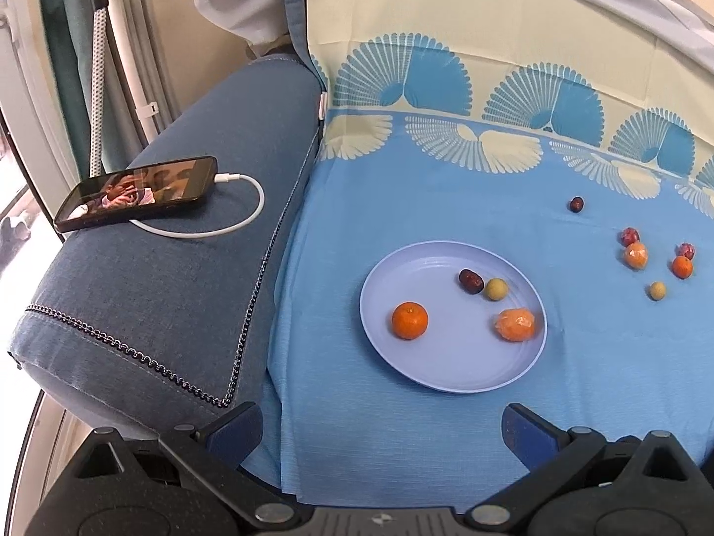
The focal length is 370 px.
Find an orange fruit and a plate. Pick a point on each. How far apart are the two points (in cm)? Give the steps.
Orange fruit: pixel (410, 318), depth ≈ 35.7 cm
Plate: pixel (459, 356), depth ≈ 35.9 cm
Gap in the image plane ≈ 6.3 cm
Depth gap = 35.9 − 35.7 = 0.2 cm
Straight-line distance = √(gap in the image plane² + depth gap²) = √(6.3² + 0.2²) = 6.3 cm
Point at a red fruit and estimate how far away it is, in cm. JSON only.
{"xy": [630, 235], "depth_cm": 46.8}
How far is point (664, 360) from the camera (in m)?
0.358
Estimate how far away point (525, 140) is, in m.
0.635
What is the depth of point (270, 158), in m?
0.396
